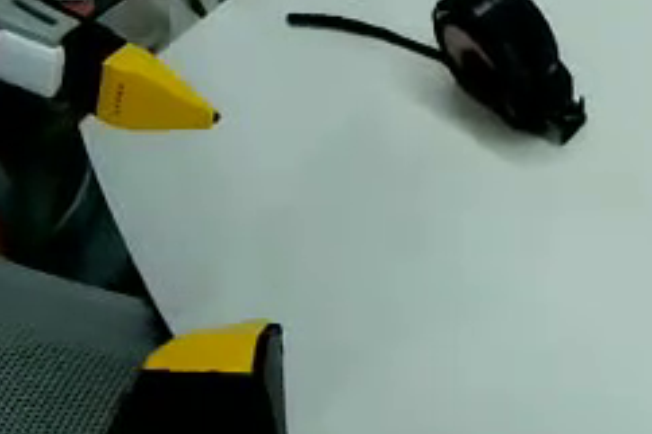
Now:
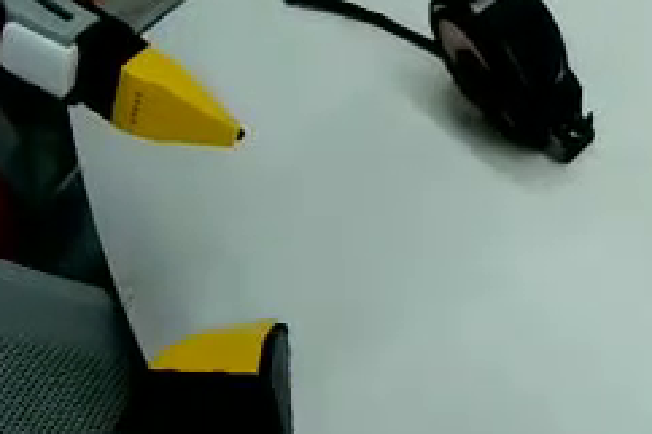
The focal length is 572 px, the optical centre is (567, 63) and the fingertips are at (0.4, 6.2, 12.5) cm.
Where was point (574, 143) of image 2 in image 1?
[569, 125]
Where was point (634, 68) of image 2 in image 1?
[619, 66]
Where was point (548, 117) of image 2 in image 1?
[544, 105]
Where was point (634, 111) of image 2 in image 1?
[622, 104]
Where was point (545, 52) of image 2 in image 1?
[538, 48]
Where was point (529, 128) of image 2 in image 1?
[529, 115]
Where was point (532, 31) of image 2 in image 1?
[526, 29]
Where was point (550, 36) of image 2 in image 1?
[542, 33]
